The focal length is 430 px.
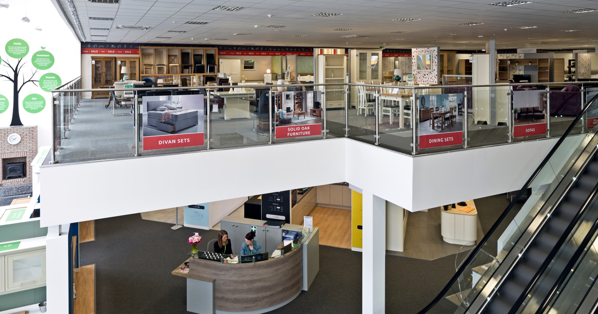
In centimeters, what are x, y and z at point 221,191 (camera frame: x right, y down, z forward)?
(-108, 49, 601)

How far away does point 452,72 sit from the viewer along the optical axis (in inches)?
907

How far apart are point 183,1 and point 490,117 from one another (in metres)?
5.22

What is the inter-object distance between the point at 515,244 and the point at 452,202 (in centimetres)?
98

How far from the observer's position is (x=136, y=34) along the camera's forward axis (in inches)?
518

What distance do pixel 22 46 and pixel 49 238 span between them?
12123mm

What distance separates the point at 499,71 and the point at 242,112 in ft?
70.6

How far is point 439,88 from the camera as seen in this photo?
19.0 ft

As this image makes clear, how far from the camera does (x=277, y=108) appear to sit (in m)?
6.29

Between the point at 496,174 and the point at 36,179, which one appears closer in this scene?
the point at 496,174

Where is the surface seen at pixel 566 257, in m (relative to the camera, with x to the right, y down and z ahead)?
(3.23, 1.22, 5.18)

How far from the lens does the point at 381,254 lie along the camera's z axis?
684 centimetres

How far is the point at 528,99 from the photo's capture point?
6.61 metres

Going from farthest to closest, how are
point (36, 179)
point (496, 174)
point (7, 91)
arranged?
point (7, 91) → point (36, 179) → point (496, 174)

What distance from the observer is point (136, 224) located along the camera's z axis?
12477mm

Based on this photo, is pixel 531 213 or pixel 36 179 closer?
pixel 531 213

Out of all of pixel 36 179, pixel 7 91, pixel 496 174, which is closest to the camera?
pixel 496 174

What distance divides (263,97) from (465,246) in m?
6.26

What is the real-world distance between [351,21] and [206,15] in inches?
129

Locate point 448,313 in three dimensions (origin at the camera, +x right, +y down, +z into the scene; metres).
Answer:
(2.13, 2.23, 6.11)

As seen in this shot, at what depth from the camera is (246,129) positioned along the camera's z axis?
6.13m

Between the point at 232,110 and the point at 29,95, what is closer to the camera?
the point at 232,110

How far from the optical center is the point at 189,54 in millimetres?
17750
